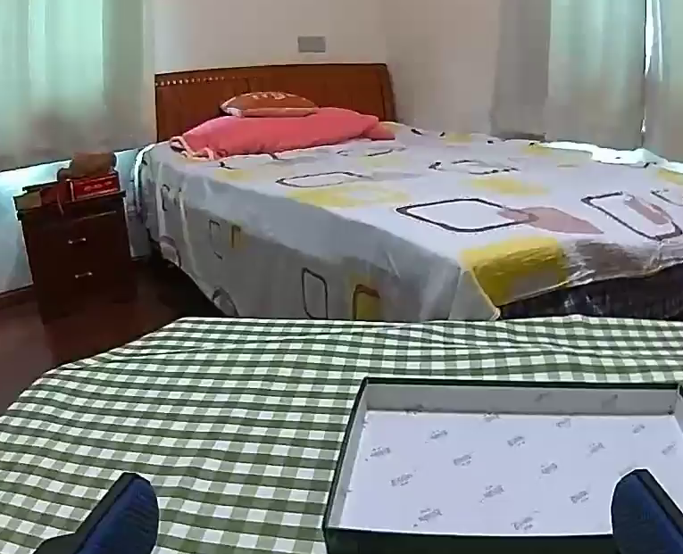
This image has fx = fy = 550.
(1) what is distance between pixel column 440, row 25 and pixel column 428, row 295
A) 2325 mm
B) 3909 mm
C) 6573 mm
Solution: A)
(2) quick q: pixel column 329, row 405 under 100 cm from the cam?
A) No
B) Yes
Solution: B)
